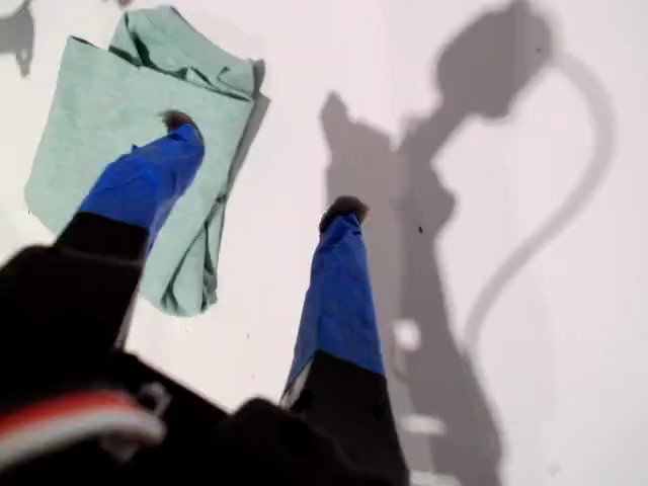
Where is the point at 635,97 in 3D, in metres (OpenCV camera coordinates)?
(0.140, -0.065, 0.224)

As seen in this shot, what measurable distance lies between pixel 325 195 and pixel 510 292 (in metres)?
0.111

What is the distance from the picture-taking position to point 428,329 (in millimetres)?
273

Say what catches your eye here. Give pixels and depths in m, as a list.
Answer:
- tshirt [91, 111]: 0.321 m

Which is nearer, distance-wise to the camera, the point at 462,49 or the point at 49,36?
the point at 462,49

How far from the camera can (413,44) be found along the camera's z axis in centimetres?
25.5

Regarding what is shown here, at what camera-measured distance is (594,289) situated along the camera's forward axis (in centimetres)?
24.0

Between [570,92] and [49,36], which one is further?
[49,36]

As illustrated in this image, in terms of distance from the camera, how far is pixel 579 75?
231 millimetres

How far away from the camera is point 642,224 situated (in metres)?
0.229

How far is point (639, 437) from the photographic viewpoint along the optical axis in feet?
0.792

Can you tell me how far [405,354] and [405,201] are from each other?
3.39 inches

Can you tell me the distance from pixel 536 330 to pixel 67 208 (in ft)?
0.992

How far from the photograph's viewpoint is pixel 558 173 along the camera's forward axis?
0.239 metres

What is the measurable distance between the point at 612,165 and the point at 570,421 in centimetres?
12.8

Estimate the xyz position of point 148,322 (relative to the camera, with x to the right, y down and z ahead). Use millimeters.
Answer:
(-127, 58, 366)

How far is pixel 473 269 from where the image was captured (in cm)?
26.0
